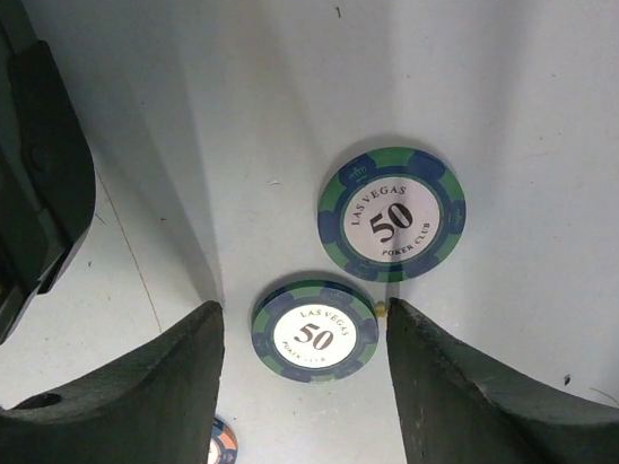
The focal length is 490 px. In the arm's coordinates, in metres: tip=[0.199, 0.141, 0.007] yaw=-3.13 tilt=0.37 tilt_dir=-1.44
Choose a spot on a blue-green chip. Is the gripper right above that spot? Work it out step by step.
Blue-green chip: pixel (313, 318)
Going straight down, the gripper lands at: (303, 311)
Error right in the picture ~ 0.003 m
Error up in the picture ~ -0.003 m
Picture right, in the arm's axes = (cos(yaw), sin(yaw)) = (cos(-3.13), sin(-3.13)) = (-1.000, -0.012)
Picture up, in the arm's axes = (-sin(yaw), cos(yaw)) = (0.012, -1.000)
Move = error right * picture right + error up * picture up = 0.003 * (-1.000, -0.012) + (-0.003) * (0.012, -1.000) = (-0.003, 0.003) m
Goal = tip + move = (0.199, 0.141) + (-0.003, 0.003) = (0.196, 0.144) m
Length of the move = sqrt((-0.003)**2 + 0.003**2) = 0.004 m
Lined up (within 0.02 m)? 0.004 < 0.02, so yes
